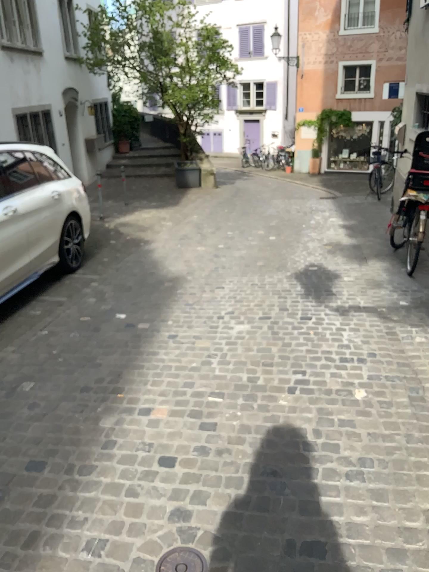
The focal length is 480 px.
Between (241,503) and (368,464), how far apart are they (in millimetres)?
635

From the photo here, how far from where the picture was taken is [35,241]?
452 cm

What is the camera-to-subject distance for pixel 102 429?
2.56m

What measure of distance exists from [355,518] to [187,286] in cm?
322

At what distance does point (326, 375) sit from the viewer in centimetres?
303

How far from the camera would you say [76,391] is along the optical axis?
2.96 m

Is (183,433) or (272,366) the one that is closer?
(183,433)

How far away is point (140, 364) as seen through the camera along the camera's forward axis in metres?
3.29

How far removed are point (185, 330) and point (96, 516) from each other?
76.0 inches

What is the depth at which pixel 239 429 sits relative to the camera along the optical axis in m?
2.53

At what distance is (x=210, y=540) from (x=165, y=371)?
4.67 feet

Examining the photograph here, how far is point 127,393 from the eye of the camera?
2.92 meters

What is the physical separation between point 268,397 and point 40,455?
4.16 ft

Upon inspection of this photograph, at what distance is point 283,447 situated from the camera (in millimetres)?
2365

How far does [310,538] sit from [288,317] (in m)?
2.25

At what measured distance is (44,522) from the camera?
1970 mm

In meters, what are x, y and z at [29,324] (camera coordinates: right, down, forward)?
(-1.57, 0.38, 4.08)

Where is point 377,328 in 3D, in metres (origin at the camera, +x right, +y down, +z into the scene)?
(1.26, 0.37, 3.68)

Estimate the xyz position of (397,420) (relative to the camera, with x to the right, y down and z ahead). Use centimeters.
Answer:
(97, 74, 253)
